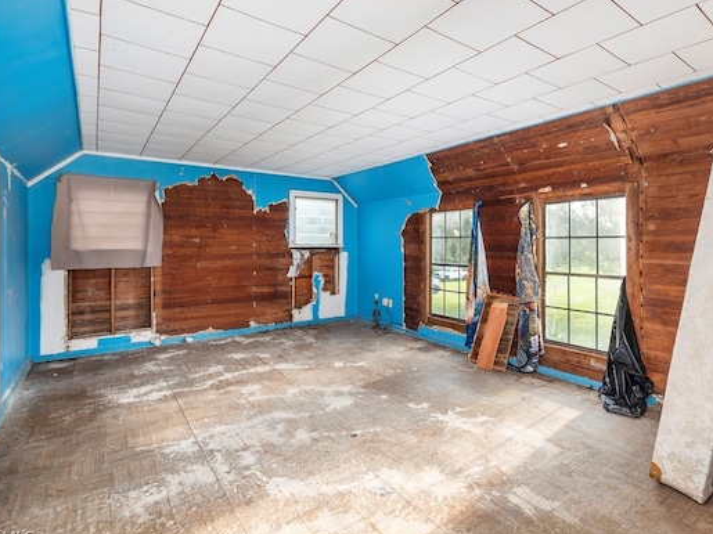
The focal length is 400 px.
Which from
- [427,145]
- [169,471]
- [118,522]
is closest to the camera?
[118,522]

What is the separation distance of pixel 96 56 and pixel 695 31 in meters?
3.56

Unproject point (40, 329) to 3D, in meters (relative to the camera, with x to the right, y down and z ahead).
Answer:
(-3.78, 0.76, 5.12)

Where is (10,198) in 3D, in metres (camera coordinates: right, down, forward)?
(-3.33, -0.67, 4.10)

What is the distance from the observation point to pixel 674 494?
2157 mm

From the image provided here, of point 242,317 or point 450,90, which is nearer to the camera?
point 450,90

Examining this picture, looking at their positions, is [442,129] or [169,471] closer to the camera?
[169,471]

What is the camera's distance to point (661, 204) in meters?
3.28

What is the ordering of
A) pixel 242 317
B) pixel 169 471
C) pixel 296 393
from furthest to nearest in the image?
pixel 242 317 > pixel 296 393 > pixel 169 471

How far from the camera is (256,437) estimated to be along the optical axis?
9.90 feet

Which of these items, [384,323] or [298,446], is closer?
[298,446]

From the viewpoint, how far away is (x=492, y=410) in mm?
3374

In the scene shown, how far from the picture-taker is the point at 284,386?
407 centimetres

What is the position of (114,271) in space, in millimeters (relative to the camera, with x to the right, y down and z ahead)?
(-3160, 60, 5493)

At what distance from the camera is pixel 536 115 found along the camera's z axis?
11.4 feet

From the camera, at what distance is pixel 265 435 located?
10.0 ft

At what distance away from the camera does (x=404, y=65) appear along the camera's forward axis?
2.64 m

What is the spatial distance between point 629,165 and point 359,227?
15.3 ft

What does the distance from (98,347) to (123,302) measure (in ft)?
2.08

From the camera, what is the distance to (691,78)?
2.61 meters

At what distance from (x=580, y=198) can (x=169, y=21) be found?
3817mm

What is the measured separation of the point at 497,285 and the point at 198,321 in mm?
4248

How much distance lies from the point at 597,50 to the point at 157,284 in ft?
18.4
